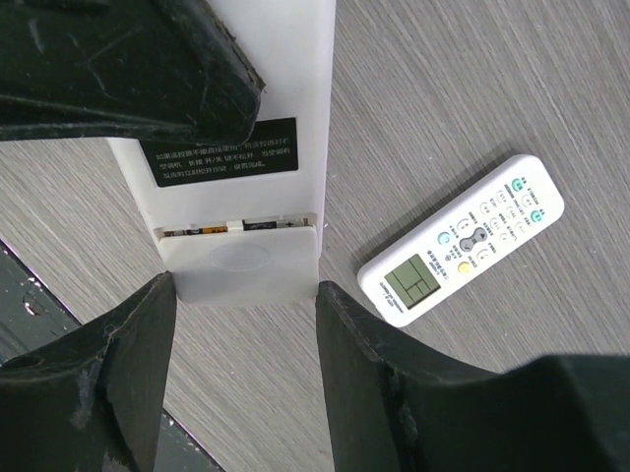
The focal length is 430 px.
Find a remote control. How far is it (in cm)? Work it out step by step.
Location: (511, 206)
Opposite edges: (373, 303), (549, 177)
Size in the image = sqrt((549 - 373)**2 + (303 - 177)**2) = 216 px
Actual size ~ 13.1 cm
Distance = focal length * actual size / size in the image = 430 * 13.1 / 216 = 26.1 cm
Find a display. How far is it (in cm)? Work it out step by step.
Location: (412, 282)
Opposite edges: (396, 293), (428, 270)
Size in the image = sqrt((428 - 396)**2 + (293 - 270)**2) = 39 px
Actual size ~ 2.5 cm
Distance = focal length * actual size / size in the image = 430 * 2.5 / 39 = 27.6 cm
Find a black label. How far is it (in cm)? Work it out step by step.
Location: (183, 162)
Opposite edges: (149, 162), (296, 143)
Size in the image = sqrt((296 - 149)**2 + (162 - 143)**2) = 148 px
Actual size ~ 3.6 cm
Distance = focal length * actual size / size in the image = 430 * 3.6 / 148 = 10.5 cm
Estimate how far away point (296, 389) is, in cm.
31.3
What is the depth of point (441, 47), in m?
0.252
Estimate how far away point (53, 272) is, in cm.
27.8
